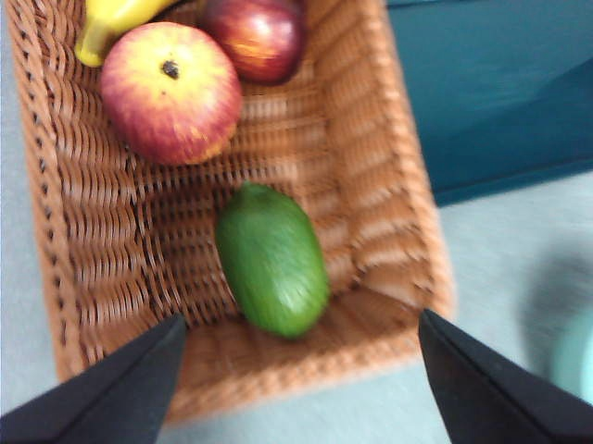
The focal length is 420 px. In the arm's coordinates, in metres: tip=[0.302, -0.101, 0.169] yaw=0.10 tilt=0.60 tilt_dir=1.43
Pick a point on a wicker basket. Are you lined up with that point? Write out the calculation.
Wicker basket: at (124, 222)
Where the gripper would land if lowered straight down: (277, 320)
Offset right in the image ≈ -0.085 m
Offset up in the image ≈ 0.055 m
Image right, in the arm's axes = (cos(yaw), sin(yaw)) = (cos(0.10), sin(0.10)) = (0.995, 0.100)
Image up, in the arm's axes = (-sin(yaw), cos(yaw)) = (-0.100, 0.995)
Move = offset right * image right + offset up * image up = -0.085 * (0.995, 0.100) + 0.055 * (-0.100, 0.995) = (-0.090, 0.046) m
Goal = tip + move = (0.302, -0.101) + (-0.090, 0.046) = (0.212, -0.055) m
Distance to move = sqrt((-0.090)^2 + 0.046^2) = 0.101 m
Lined up (within 0.02 m)? 0.101 >= 0.02, so no
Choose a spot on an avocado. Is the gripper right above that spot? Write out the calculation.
Avocado: at (269, 247)
Where the gripper would land if lowered straight down: (277, 320)
Offset right in the image ≈ -0.005 m
Offset up in the image ≈ 0.036 m
Image right, in the arm's axes = (cos(yaw), sin(yaw)) = (cos(0.10), sin(0.10)) = (0.995, 0.100)
Image up, in the arm's axes = (-sin(yaw), cos(yaw)) = (-0.100, 0.995)
Move = offset right * image right + offset up * image up = -0.005 * (0.995, 0.100) + 0.036 * (-0.100, 0.995) = (-0.009, 0.035) m
Goal = tip + move = (0.302, -0.101) + (-0.009, 0.035) = (0.293, -0.066) m
Distance to move = sqrt((-0.009)^2 + 0.035^2) = 0.036 m
Lined up (within 0.02 m)? 0.036 >= 0.02, so no
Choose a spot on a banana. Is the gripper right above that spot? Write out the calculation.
Banana: at (109, 18)
Where the gripper would land if lowered straight down: (277, 320)
Offset right in the image ≈ -0.093 m
Offset up in the image ≈ 0.159 m
Image right, in the arm's axes = (cos(yaw), sin(yaw)) = (cos(0.10), sin(0.10)) = (0.995, 0.100)
Image up, in the arm's axes = (-sin(yaw), cos(yaw)) = (-0.100, 0.995)
Move = offset right * image right + offset up * image up = -0.093 * (0.995, 0.100) + 0.159 * (-0.100, 0.995) = (-0.108, 0.149) m
Goal = tip + move = (0.302, -0.101) + (-0.108, 0.149) = (0.194, 0.048) m
Distance to move = sqrt((-0.108)^2 + 0.149^2) = 0.184 m
Lined up (within 0.02 m)? 0.184 >= 0.02, so no
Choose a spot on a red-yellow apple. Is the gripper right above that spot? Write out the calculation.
Red-yellow apple: at (170, 82)
Where the gripper would land if lowered straight down: (277, 320)
Offset right in the image ≈ -0.054 m
Offset up in the image ≈ 0.110 m
Image right, in the arm's axes = (cos(yaw), sin(yaw)) = (cos(0.10), sin(0.10)) = (0.995, 0.100)
Image up, in the arm's axes = (-sin(yaw), cos(yaw)) = (-0.100, 0.995)
Move = offset right * image right + offset up * image up = -0.054 * (0.995, 0.100) + 0.110 * (-0.100, 0.995) = (-0.065, 0.104) m
Goal = tip + move = (0.302, -0.101) + (-0.065, 0.104) = (0.237, 0.003) m
Distance to move = sqrt((-0.065)^2 + 0.104^2) = 0.123 m
Lined up (within 0.02 m)? 0.123 >= 0.02, so no
